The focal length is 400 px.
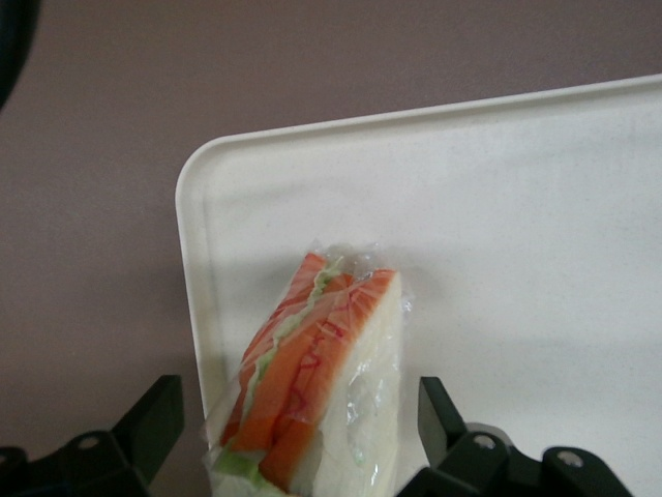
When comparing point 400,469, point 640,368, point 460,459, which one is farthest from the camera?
point 400,469

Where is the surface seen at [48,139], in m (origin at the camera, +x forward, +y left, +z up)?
(0.246, 0.176, 0.071)

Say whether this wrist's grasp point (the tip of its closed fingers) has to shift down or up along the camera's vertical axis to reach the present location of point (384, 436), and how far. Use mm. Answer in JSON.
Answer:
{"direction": "down", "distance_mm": 30}

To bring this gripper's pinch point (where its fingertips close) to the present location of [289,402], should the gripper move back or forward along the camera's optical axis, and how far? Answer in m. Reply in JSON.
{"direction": "back", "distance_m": 0.025}

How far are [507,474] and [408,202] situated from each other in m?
0.139

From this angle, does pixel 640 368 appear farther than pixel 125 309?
No

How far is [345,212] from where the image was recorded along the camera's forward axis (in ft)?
0.708

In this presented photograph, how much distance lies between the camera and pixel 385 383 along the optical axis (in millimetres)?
180

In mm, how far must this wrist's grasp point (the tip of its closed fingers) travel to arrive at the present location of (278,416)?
29

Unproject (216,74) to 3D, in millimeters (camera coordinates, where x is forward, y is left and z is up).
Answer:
(223, 65, 100)

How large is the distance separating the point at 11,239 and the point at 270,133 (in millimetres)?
189

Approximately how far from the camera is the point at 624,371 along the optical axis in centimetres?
20.0

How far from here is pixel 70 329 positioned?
0.846 feet

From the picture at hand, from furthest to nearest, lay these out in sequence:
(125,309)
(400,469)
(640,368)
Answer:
(125,309) > (400,469) > (640,368)

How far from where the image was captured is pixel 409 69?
205 millimetres

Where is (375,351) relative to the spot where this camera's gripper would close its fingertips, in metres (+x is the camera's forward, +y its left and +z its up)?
(0.011, -0.031, 0.010)

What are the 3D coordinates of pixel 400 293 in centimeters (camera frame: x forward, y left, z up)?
(20.0, -3.3, -2.0)

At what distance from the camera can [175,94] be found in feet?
0.750

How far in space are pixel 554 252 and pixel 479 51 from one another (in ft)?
0.350

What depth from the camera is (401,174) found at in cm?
20.9

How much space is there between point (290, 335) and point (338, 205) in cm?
8.2

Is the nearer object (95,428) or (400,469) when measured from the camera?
(400,469)

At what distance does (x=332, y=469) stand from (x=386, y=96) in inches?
6.85

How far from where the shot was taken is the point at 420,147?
20.6cm

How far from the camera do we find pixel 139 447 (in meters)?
0.115

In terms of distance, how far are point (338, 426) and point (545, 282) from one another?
128mm
